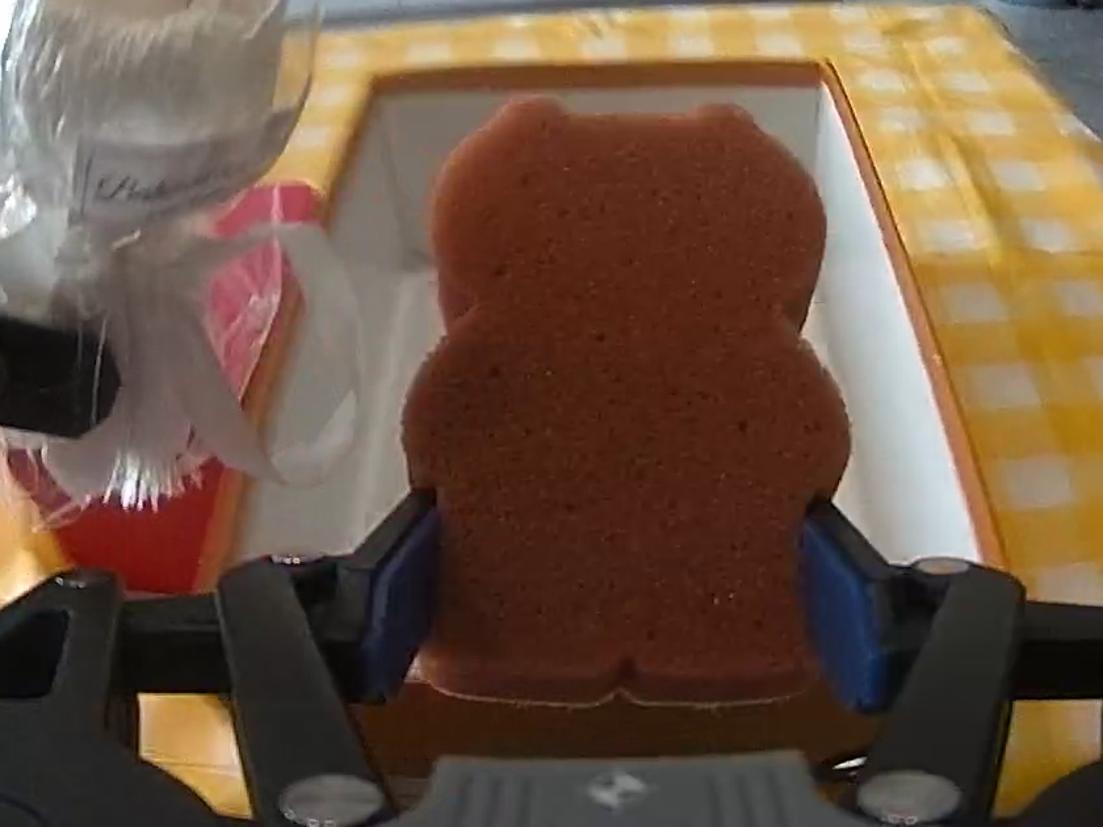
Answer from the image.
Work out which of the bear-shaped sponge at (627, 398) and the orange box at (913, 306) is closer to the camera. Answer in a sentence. When the bear-shaped sponge at (627, 398) and the orange box at (913, 306) are compared by distance to the camera, the closer is the bear-shaped sponge.
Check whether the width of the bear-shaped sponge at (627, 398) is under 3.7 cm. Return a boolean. False
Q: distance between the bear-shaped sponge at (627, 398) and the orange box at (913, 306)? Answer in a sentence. As the crow flies, the bear-shaped sponge at (627, 398) to the orange box at (913, 306) is 20.6 cm.
